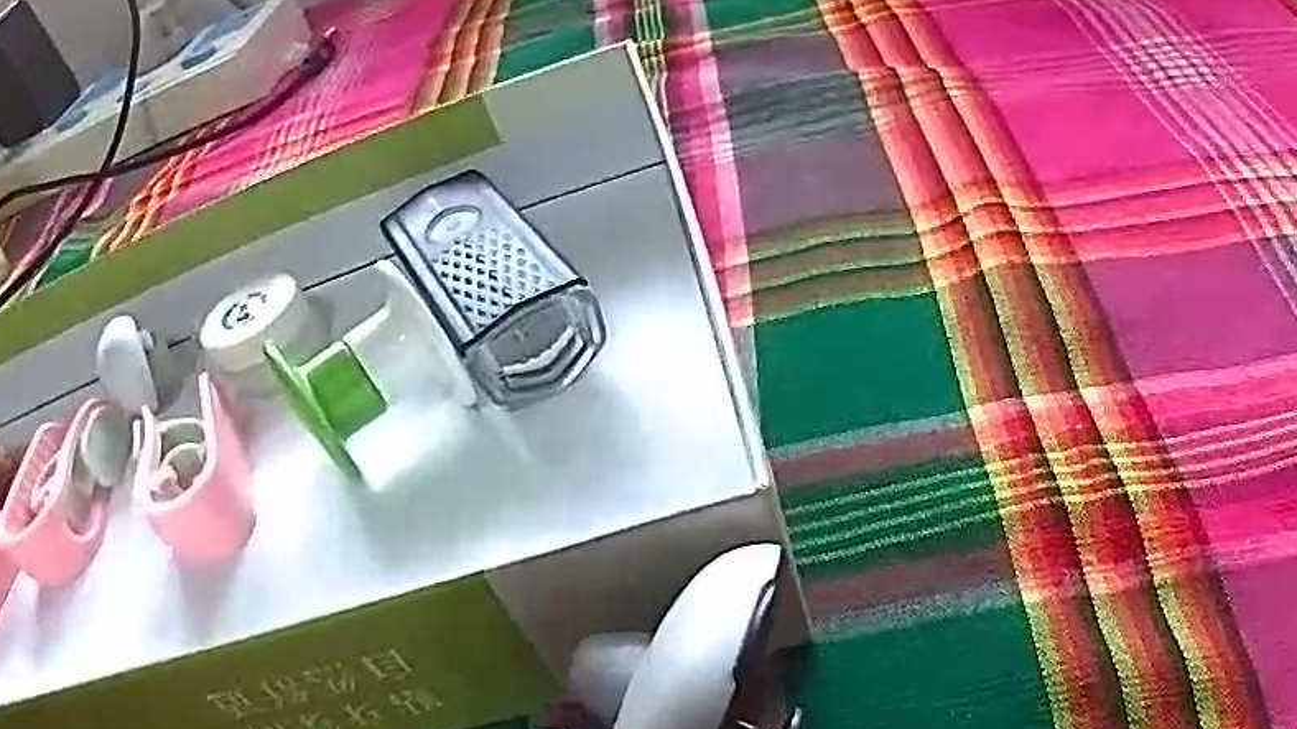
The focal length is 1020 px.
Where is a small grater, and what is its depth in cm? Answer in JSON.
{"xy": [497, 288], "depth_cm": 18.9}
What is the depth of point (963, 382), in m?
0.170
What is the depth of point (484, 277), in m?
0.192
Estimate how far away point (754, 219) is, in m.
0.220
